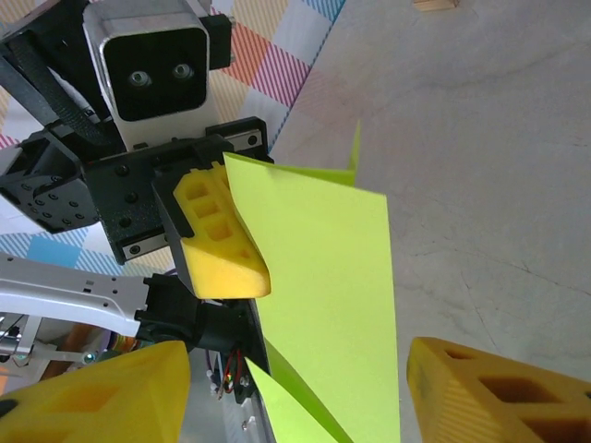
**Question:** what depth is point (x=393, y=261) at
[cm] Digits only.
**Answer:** 31.6

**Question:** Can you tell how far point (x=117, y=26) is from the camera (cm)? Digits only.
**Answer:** 13.2

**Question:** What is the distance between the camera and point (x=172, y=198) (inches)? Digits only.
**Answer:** 6.3

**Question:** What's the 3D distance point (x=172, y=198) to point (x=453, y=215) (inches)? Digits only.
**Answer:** 8.3

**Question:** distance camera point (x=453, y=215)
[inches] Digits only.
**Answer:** 10.8

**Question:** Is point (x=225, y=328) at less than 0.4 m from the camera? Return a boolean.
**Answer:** False

